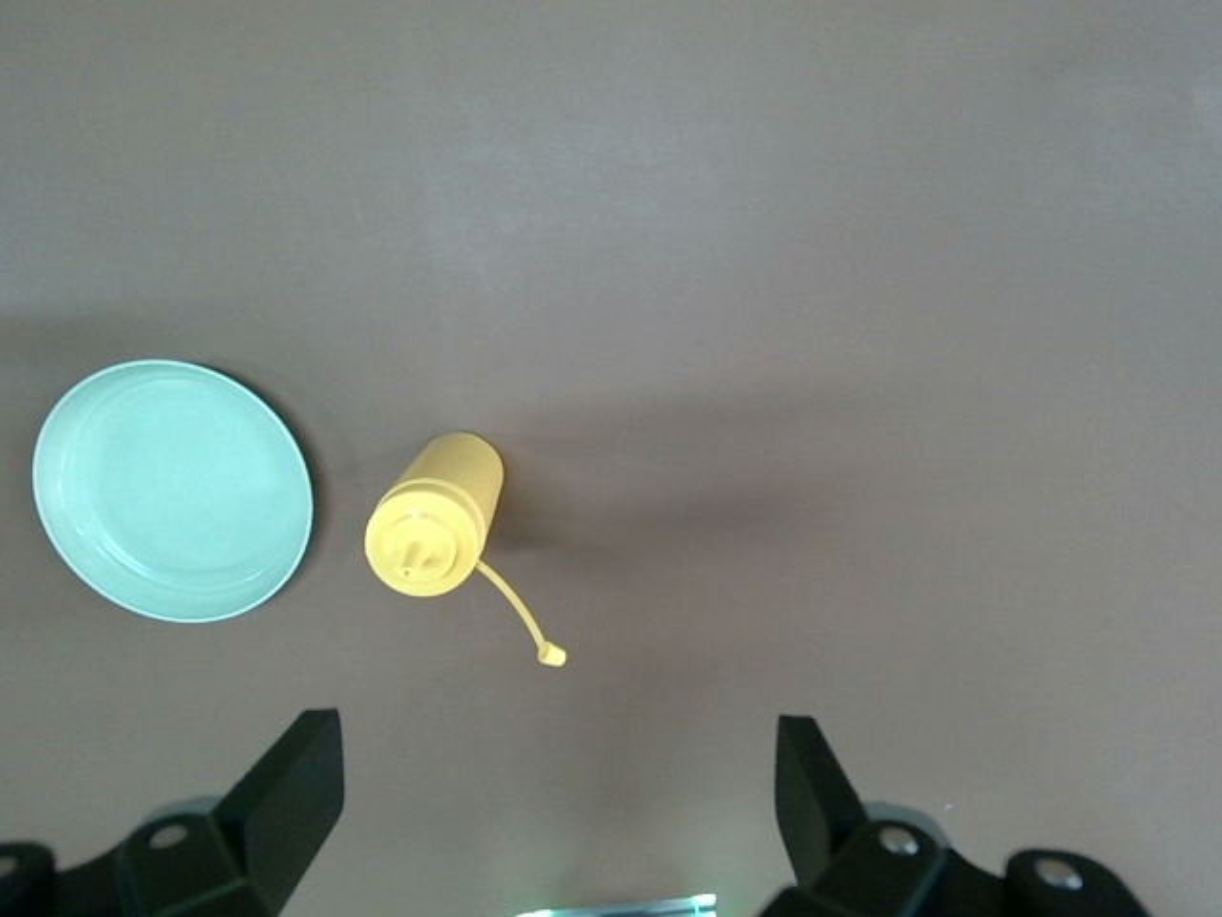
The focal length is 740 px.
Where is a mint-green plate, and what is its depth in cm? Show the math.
Position in the image: (172, 482)
Endpoints: (35, 491), (310, 491)
Size in pixels = 310 − 35 = 275 px
Real size ≈ 19.6 cm
Distance from the camera = focal length × real size / size in pixels = 740 × 19.6 / 275 = 52.7 cm
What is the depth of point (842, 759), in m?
0.638
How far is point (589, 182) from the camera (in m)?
0.516
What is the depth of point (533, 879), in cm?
65.7
